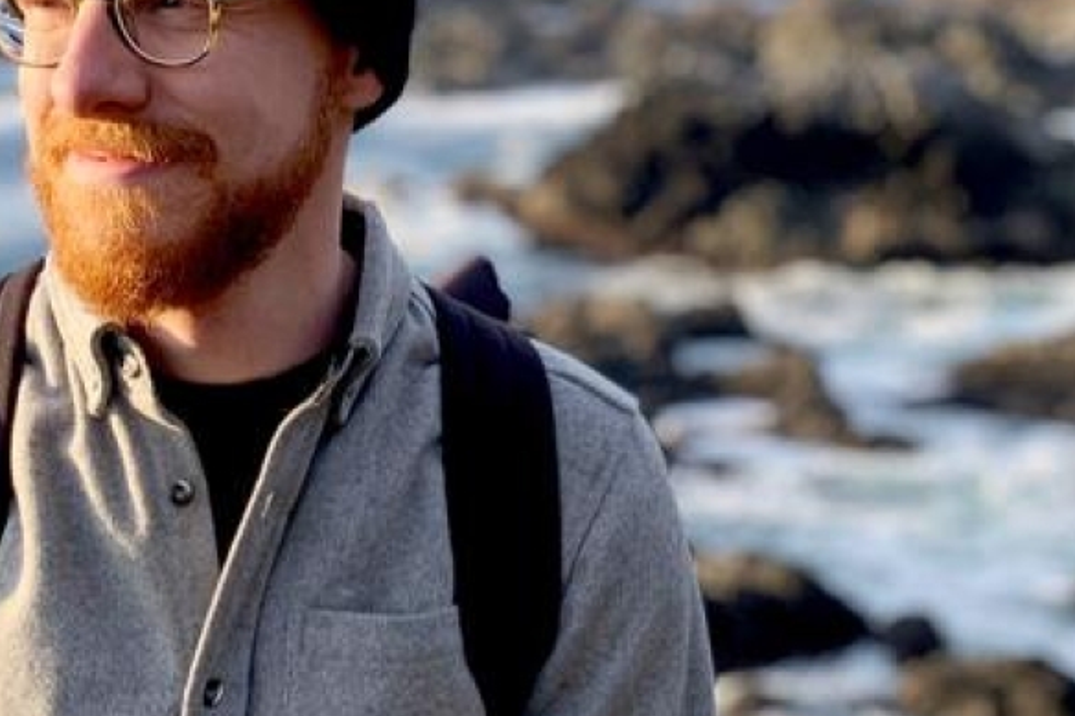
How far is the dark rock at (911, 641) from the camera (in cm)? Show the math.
Endpoints: (888, 652), (935, 623)
Actual size ~ 25.6 cm
Apparent size = sqrt((935 - 888)**2 + (652 - 623)**2) = 55 px
Focal length ~ 1970 px
Depth = focal length * actual size / apparent size = 1970 * 25.6 / 55 = 916.9 cm
